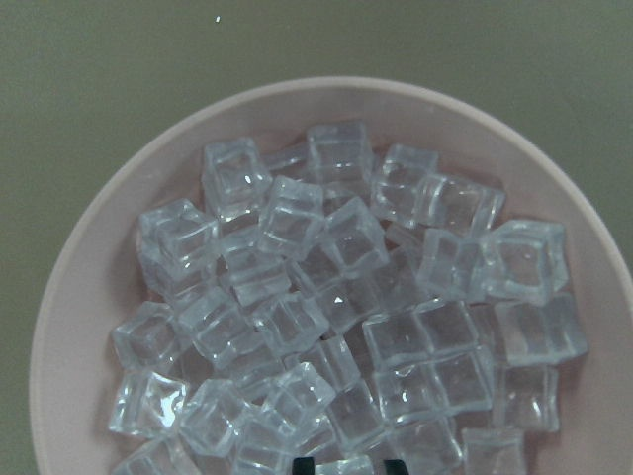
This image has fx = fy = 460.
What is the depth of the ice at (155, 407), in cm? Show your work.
Actual span ~ 2.5 cm
Endpoints: (117, 396), (179, 415)
Apparent span = sqrt((179 - 117)**2 + (415 - 396)**2) = 65 px
Depth = focal length * actual span / apparent span = 460 * 2.5 / 65 = 17.7 cm
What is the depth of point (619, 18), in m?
0.249
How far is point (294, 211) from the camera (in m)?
0.180
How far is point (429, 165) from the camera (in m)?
0.174
